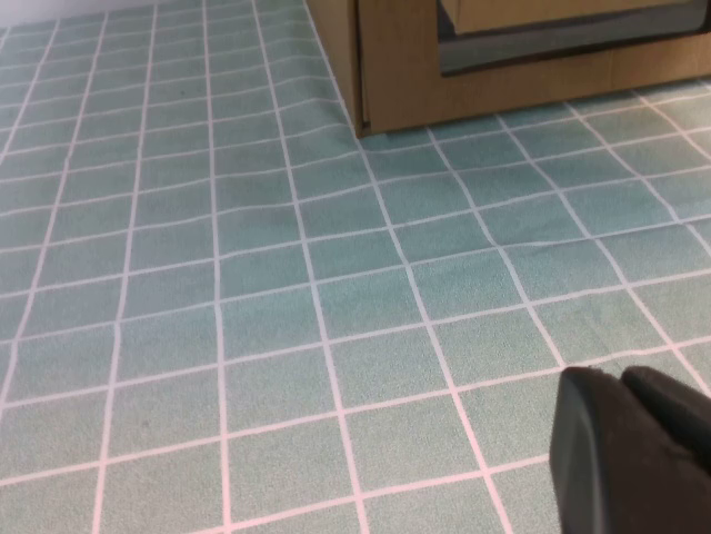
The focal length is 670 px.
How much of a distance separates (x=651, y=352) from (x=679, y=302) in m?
0.036

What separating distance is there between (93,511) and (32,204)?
22.9 cm

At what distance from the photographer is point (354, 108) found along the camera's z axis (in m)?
0.420

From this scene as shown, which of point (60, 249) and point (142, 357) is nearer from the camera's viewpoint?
point (142, 357)

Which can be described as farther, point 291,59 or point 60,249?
point 291,59

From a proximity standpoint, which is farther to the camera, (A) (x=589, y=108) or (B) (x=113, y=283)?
(A) (x=589, y=108)

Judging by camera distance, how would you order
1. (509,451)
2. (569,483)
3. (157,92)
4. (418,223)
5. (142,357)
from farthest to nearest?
(157,92) → (418,223) → (142,357) → (509,451) → (569,483)

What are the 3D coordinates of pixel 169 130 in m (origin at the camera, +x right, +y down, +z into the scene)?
(-0.124, -0.100, 0.467)

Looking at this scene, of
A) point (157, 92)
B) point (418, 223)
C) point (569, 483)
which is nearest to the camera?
point (569, 483)

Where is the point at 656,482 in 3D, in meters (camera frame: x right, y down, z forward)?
(0.036, 0.024, 0.080)

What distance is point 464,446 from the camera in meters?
0.257

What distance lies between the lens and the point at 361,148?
42.7cm

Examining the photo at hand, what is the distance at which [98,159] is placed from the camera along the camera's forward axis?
445 millimetres

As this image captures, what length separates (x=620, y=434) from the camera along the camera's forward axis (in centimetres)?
9.2

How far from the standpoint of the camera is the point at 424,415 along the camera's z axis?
0.269m

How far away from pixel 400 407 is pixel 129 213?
213mm

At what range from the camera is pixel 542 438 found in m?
0.257

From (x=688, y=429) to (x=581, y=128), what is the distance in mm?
361

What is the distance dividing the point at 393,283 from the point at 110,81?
1.098ft

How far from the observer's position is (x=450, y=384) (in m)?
0.280

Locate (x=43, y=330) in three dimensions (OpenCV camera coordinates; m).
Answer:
(-0.147, 0.027, 0.327)

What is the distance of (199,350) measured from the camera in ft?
1.008

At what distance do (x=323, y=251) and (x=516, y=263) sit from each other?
9.8cm
